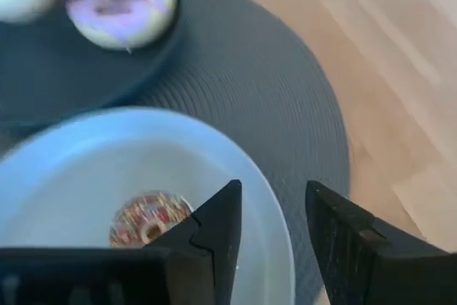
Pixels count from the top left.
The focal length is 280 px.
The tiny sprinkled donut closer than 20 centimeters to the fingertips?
Yes
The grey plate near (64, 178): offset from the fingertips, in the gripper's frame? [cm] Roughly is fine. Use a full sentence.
The fingertips will meet the grey plate near (64, 178) after a gripper-frame move of 13 centimeters to the left, 2 centimeters down and 6 centimeters forward.
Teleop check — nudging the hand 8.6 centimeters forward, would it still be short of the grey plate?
No
